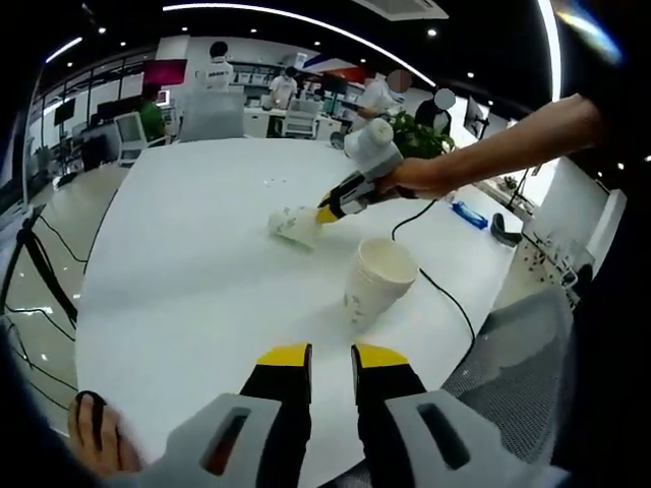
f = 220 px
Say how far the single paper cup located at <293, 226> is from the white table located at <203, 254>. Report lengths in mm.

160 millimeters.

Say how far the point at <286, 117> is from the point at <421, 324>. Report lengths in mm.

3112 millimeters.

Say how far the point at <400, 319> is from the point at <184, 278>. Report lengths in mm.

333 millimeters.

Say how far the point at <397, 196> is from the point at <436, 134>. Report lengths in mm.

645 millimeters.

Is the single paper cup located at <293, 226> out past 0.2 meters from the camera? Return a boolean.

True

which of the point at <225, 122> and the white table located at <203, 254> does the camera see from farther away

The point at <225, 122>.

